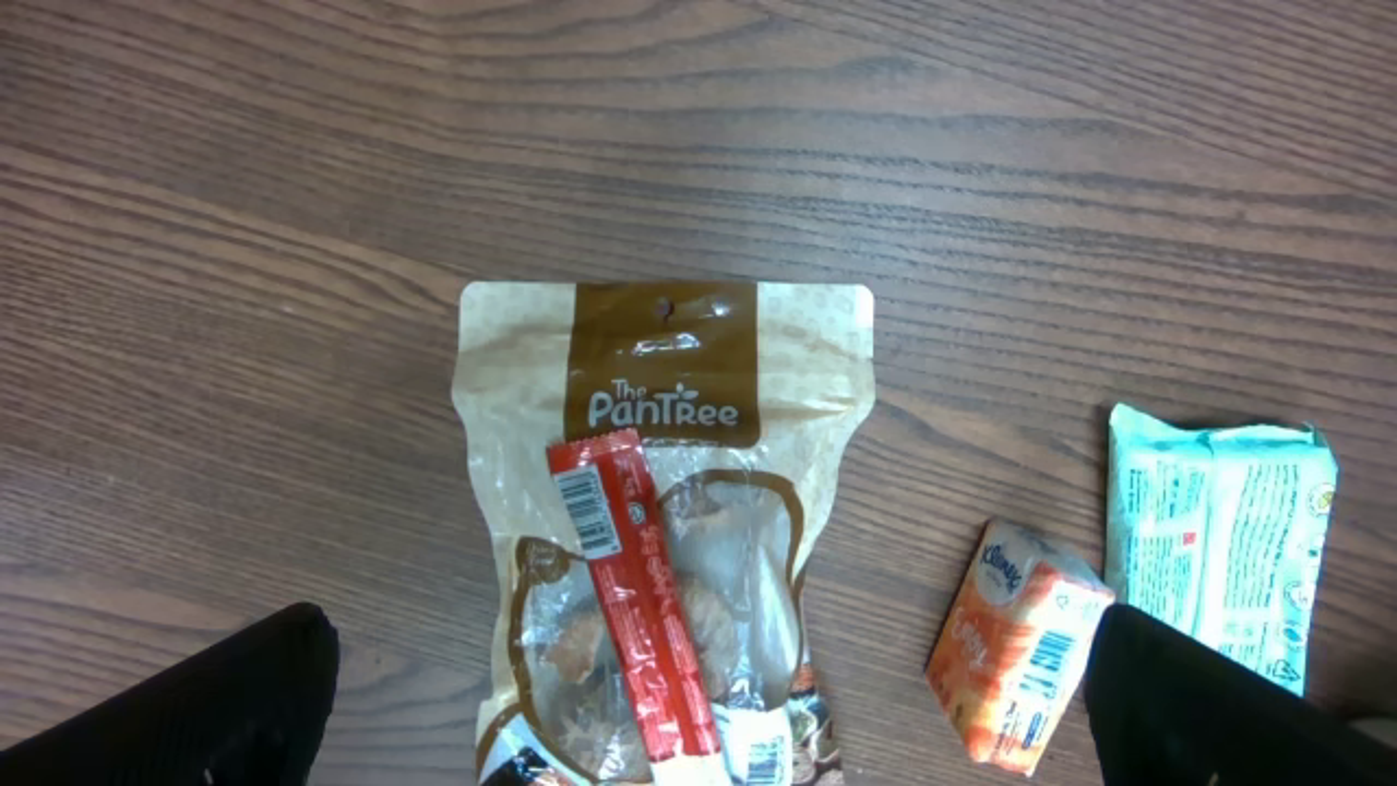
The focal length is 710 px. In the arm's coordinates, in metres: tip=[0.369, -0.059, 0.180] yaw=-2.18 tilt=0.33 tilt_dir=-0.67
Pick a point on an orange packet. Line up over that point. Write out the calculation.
Orange packet: pixel (1007, 664)
Going straight down, the gripper lands at: (689, 430)
Gap right in the picture ≈ 0.110 m
Gap up in the picture ≈ -0.078 m
Picture right, in the arm's axes = (cos(yaw), sin(yaw)) = (cos(-2.18), sin(-2.18)) = (-0.572, -0.820)
Picture up, in the arm's axes = (-sin(yaw), cos(yaw)) = (0.820, -0.572)
Move = gap right × picture right + gap up × picture up = 0.110 × (-0.572, -0.820) + (-0.078) × (0.820, -0.572) = (-0.127, -0.046) m
Target = tip + move = (0.369, -0.059) + (-0.127, -0.046) = (0.242, -0.105) m
Length of the move = √((-0.127)² + (-0.046)²) = 0.135 m
Lined up to begin with (within 0.02 m)? 0.135 ≥ 0.02, so no
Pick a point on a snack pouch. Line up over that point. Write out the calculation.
Snack pouch: pixel (1219, 494)
Going straight down, the gripper lands at: (689, 430)
Gap right in the picture ≈ 0.194 m
Gap up in the picture ≈ -0.022 m
Picture right, in the arm's axes = (cos(yaw), sin(yaw)) = (cos(-2.18), sin(-2.18)) = (-0.572, -0.820)
Picture up, in the arm's axes = (-sin(yaw), cos(yaw)) = (0.820, -0.572)
Move = gap right × picture right + gap up × picture up = 0.194 × (-0.572, -0.820) + (-0.022) × (0.820, -0.572) = (-0.129, -0.146) m
Target = tip + move = (0.369, -0.059) + (-0.129, -0.146) = (0.240, -0.205) m
Length of the move = √((-0.129)² + (-0.146)²) = 0.195 m
Lined up to begin with (within 0.02 m)? 0.195 ≥ 0.02, so no
